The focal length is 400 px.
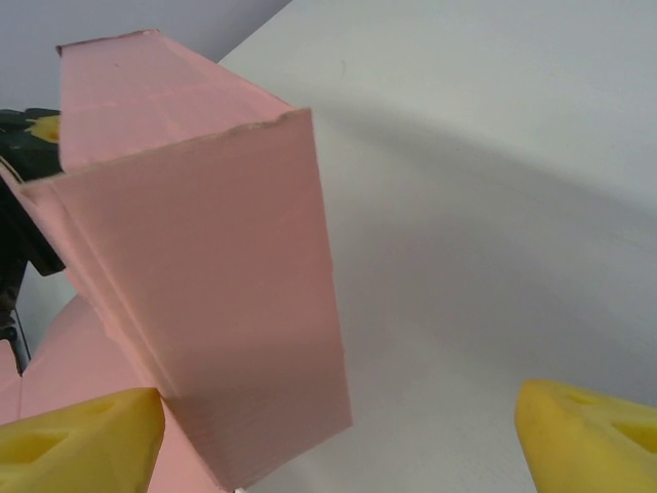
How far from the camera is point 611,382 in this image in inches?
9.25

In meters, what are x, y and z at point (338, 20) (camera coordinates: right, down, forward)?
(0.011, -0.318, 0.560)

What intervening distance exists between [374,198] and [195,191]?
30.4cm

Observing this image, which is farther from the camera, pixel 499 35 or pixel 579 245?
pixel 499 35

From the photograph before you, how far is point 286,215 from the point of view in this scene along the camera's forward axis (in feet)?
0.277

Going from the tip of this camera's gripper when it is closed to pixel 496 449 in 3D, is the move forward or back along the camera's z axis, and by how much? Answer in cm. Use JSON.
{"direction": "forward", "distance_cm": 14.4}

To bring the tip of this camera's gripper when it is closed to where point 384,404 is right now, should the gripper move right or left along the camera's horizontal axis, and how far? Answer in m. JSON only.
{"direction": "right", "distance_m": 0.036}

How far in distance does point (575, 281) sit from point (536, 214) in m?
0.061

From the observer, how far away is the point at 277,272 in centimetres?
9.1

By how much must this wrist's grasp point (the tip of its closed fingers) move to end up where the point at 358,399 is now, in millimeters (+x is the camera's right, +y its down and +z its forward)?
(19, 71, 187)

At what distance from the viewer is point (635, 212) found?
28.2 centimetres

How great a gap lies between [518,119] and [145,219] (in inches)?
14.57

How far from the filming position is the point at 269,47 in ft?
1.915

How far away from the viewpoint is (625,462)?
6.0cm

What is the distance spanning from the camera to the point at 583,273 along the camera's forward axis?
10.71 inches

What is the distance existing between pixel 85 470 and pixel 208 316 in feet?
0.112

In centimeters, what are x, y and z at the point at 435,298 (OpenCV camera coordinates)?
(7.8, 3.9, 29.9)

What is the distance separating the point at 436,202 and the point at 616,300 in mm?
147

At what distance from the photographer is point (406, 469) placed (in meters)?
0.248

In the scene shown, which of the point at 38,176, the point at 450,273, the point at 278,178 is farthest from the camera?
the point at 450,273

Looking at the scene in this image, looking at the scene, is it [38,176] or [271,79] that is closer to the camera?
[38,176]

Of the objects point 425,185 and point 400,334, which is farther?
point 425,185

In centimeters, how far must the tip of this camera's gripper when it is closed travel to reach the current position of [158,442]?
4.3

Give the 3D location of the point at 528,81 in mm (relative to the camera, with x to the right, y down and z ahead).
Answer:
(189, -157, 380)

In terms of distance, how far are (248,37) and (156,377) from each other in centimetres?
64.9

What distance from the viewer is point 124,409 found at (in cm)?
8.0

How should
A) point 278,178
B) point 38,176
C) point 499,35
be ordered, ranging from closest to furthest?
point 278,178, point 38,176, point 499,35
